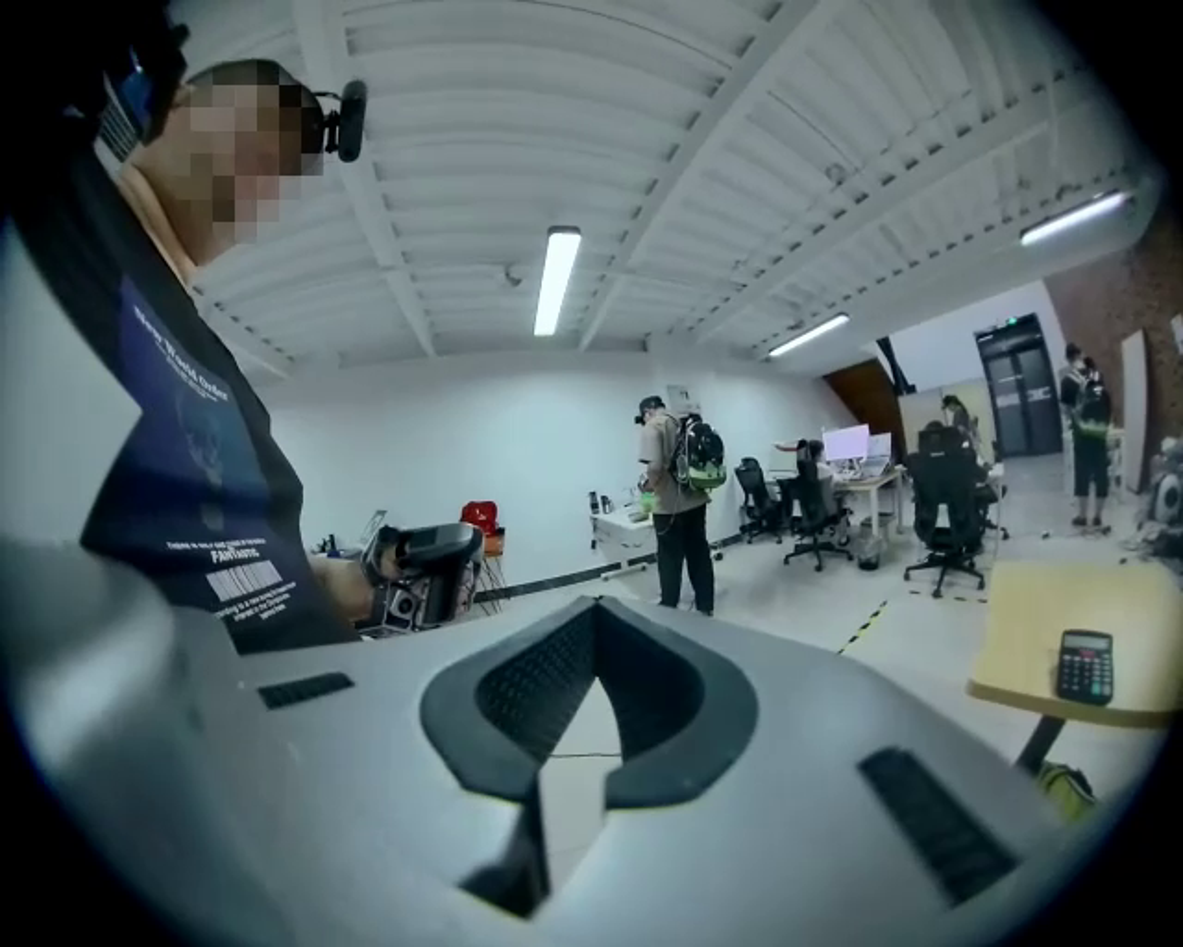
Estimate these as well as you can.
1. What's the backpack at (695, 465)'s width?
roughly 1 foot
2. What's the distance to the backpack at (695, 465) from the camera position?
roughly 6 feet
